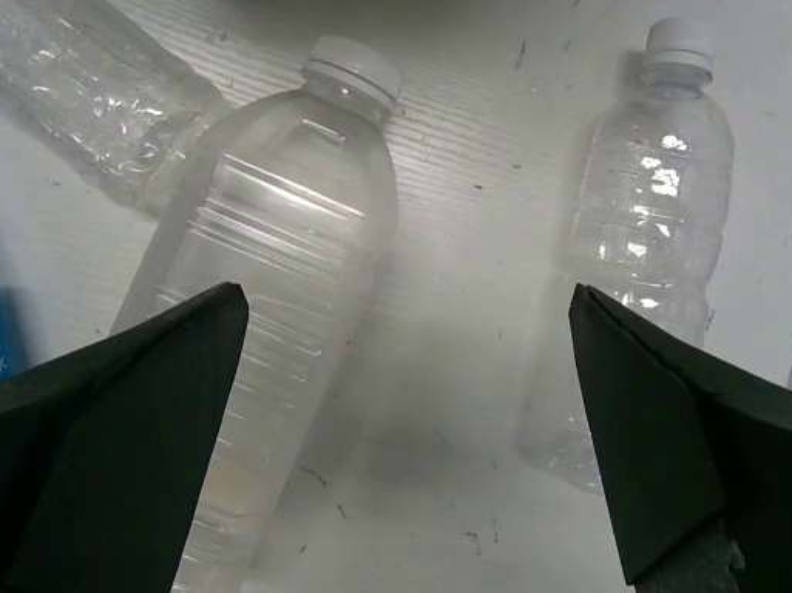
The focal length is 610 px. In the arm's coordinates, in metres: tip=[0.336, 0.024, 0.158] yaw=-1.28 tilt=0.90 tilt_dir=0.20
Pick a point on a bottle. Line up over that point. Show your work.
Bottle: pixel (33, 44)
Going straight down, the gripper lands at: (383, 268)
Error right in the image: about -0.160 m
Error up in the image: about 0.101 m
Image right, in the arm's axes = (cos(yaw), sin(yaw)) = (cos(-1.28), sin(-1.28)) = (0.287, -0.958)
Image up, in the arm's axes = (-sin(yaw), cos(yaw)) = (0.958, 0.287)
Move = error right * image right + error up * image up = -0.160 * (0.287, -0.958) + 0.101 * (0.958, 0.287) = (0.051, 0.182) m
Target = tip + move = (0.336, 0.024) + (0.051, 0.182) = (0.387, 0.206) m
Length of the move = sqrt(0.051^2 + 0.182^2) = 0.189 m
Lined up before moving (within 0.02 m)? 0.189 >= 0.02, so no
